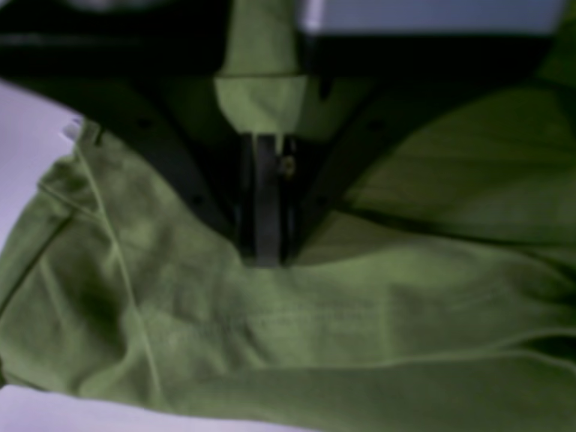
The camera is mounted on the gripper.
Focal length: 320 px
Seen from the camera, the surface at <153, 298> lies at a depth of 11.9 cm.
Along the camera's viewing axis, the surface at <468, 413> is 11.6 cm out.
By my estimate, the surface at <270, 335> is 11.8 cm from the camera.
Weighing the surface at <276, 116> against the surface at <152, 395> for camera distance, the nearer is the surface at <152, 395>.
The camera is separated from the surface at <251, 404> by 11.7 cm.
The surface at <153, 298> lies at a distance from the surface at <270, 335> of about 4.6 cm.
The surface at <203, 317> lies at roughly 11.8 cm from the camera.
